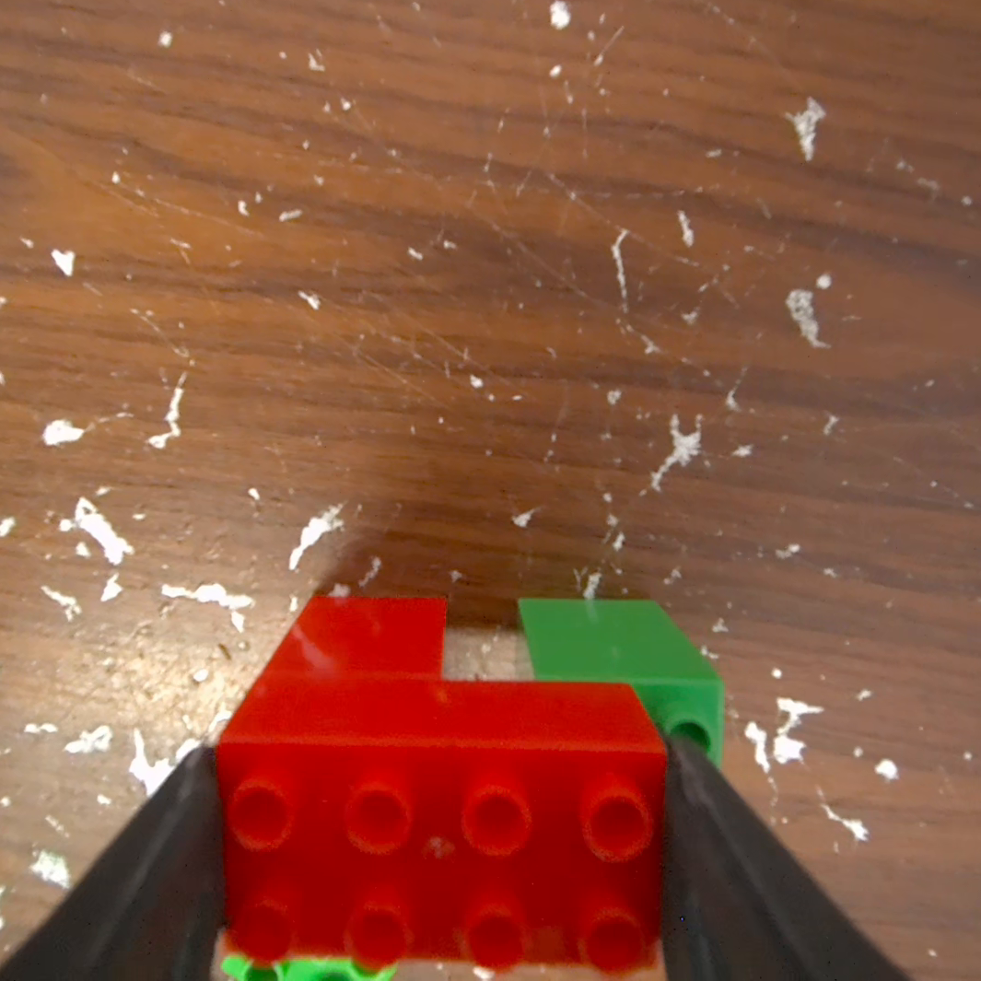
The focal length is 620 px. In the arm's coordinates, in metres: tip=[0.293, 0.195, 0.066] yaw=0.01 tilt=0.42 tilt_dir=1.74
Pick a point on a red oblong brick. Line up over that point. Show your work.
Red oblong brick: pixel (441, 818)
Where the gripper would land: (424, 786)
Offset right in the image ≈ 0.003 m
Offset up in the image ≈ 0.002 m
Image right, in the arm's axes = (cos(yaw), sin(yaw)) = (cos(0.01), sin(0.01)) = (1.000, 0.010)
Image up, in the arm's axes = (-sin(yaw), cos(yaw)) = (-0.010, 1.000)
Move = offset right × image right + offset up × image up = 0.003 × (1.000, 0.010) + 0.002 × (-0.010, 1.000) = (0.003, 0.002) m
Goal = tip + move = (0.293, 0.195) + (0.003, 0.002) = (0.296, 0.197) m
Length of the move = √(0.003² + 0.002²) = 0.004 m
Already lined up (within 0.02 m)? 0.004 < 0.02, so yes
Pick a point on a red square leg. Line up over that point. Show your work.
Red square leg: pixel (361, 636)
Where the gripper would land: (424, 786)
Offset right in the image ≈ -0.014 m
Offset up in the image ≈ 0.012 m
Image right, in the arm's axes = (cos(yaw), sin(yaw)) = (cos(0.01), sin(0.01)) = (1.000, 0.010)
Image up, in the arm's axes = (-sin(yaw), cos(yaw)) = (-0.010, 1.000)
Move = offset right × image right + offset up × image up = -0.014 × (1.000, 0.010) + 0.012 × (-0.010, 1.000) = (-0.014, 0.012) m
Goal = tip + move = (0.293, 0.195) + (-0.014, 0.012) = (0.279, 0.207) m
Length of the move = √((-0.014)² + 0.012²) = 0.018 m
Already lined up (within 0.02 m)? 0.018 < 0.02, so yes
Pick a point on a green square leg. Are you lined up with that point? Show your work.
Green square leg: pixel (619, 650)
Where the gripper would land: (424, 786)
Offset right in the image ≈ 0.035 m
Offset up in the image ≈ 0.012 m
Image right, in the arm's axes = (cos(yaw), sin(yaw)) = (cos(0.01), sin(0.01)) = (1.000, 0.010)
Image up, in the arm's axes = (-sin(yaw), cos(yaw)) = (-0.010, 1.000)
Move = offset right × image right + offset up × image up = 0.035 × (1.000, 0.010) + 0.012 × (-0.010, 1.000) = (0.035, 0.012) m
Goal = tip + move = (0.293, 0.195) + (0.035, 0.012) = (0.328, 0.207) m
Length of the move = √(0.035² + 0.012²) = 0.037 m
Lined up (within 0.02 m)? 0.037 ≥ 0.02, so no
